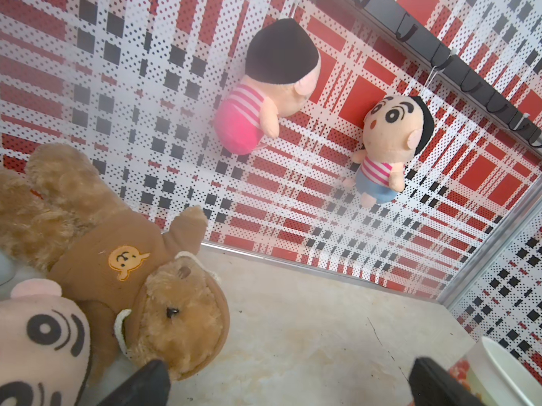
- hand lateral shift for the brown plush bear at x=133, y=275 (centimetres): left: 16.6
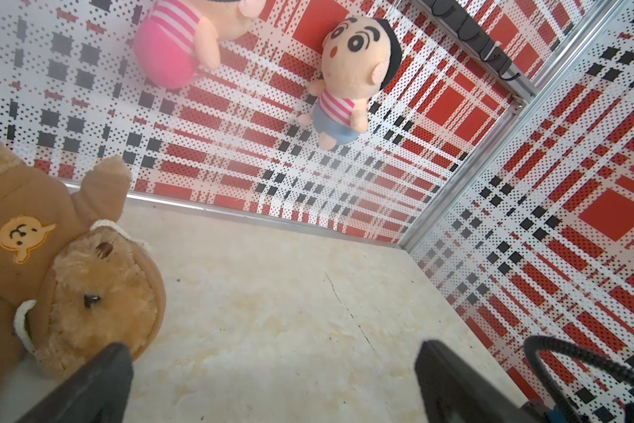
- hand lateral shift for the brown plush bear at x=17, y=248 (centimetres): left: 21.0
